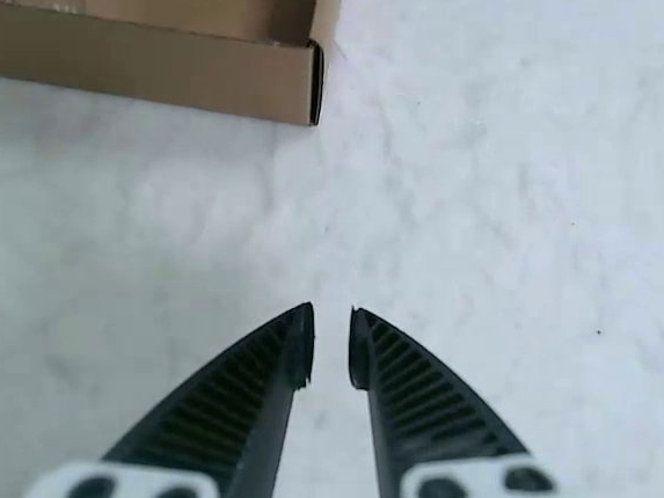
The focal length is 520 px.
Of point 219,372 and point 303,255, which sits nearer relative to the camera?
point 219,372

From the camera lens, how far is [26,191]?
0.652ft

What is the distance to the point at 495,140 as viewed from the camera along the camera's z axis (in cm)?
22.2

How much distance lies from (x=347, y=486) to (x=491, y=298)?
0.087m

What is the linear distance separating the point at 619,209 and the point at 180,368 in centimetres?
18.7

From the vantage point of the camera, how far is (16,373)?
0.182m

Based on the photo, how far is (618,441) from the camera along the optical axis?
0.195m

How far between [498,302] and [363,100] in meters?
0.102

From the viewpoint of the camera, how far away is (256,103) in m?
0.207

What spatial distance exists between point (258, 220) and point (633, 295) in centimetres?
15.4

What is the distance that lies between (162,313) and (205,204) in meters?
0.044

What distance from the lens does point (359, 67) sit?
0.229m

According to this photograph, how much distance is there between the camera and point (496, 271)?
0.674 ft

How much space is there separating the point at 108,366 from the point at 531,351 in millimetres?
154

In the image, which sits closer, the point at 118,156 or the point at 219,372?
the point at 219,372

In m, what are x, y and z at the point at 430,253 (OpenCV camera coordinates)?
(0.039, 0.002, 0.206)

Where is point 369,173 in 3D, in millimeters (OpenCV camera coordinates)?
(15, -31, 214)

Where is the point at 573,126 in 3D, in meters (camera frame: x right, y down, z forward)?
(0.106, -0.054, 0.227)

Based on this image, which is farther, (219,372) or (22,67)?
(22,67)

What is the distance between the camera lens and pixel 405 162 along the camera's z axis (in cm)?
21.7

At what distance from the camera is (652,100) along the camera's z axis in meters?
0.235
